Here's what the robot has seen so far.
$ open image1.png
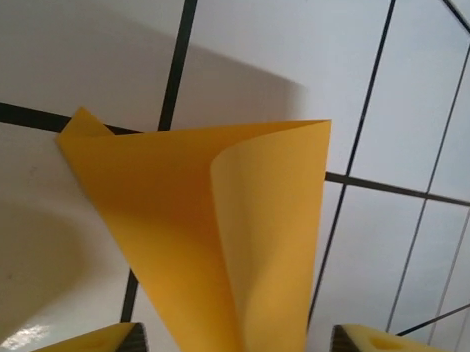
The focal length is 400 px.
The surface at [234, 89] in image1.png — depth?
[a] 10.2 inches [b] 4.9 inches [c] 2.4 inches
b

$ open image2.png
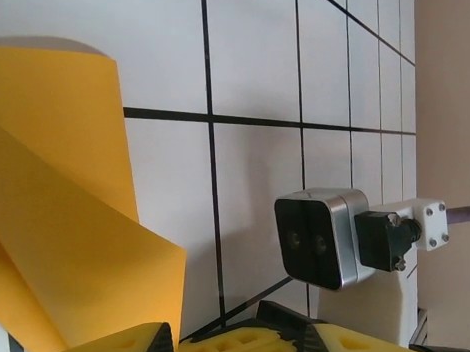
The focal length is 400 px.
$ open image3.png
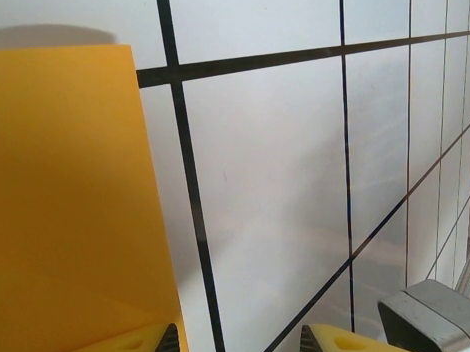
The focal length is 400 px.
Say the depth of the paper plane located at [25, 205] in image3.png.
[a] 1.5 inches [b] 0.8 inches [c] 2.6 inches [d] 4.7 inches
c

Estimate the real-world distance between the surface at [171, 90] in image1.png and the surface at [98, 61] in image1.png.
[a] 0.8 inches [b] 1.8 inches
a

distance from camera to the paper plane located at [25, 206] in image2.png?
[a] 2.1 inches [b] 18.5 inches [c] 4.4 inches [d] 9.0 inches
c

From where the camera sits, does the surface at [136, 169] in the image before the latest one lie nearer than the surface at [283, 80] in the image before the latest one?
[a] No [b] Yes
b

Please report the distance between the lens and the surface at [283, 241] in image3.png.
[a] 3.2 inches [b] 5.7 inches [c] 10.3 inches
b

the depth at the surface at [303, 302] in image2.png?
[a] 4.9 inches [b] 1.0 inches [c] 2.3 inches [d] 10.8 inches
d

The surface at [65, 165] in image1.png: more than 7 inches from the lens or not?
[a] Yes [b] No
b

